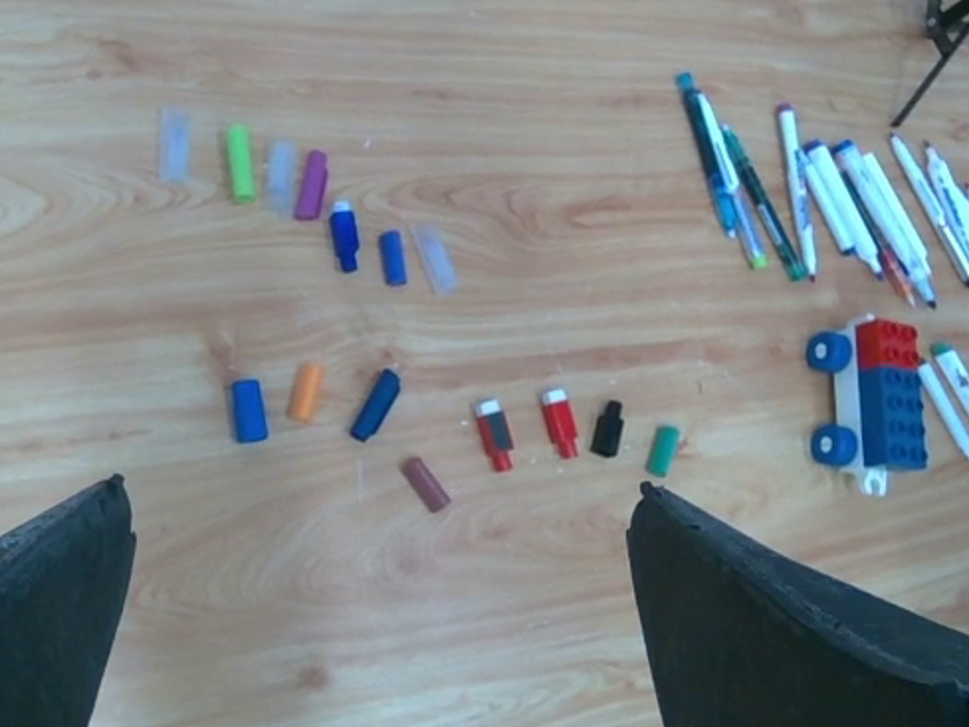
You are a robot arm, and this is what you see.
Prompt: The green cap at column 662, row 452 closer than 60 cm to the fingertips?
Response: yes

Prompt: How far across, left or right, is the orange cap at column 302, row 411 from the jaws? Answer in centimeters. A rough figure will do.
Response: 5 left

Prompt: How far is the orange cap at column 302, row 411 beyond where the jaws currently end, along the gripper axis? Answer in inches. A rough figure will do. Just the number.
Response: 8

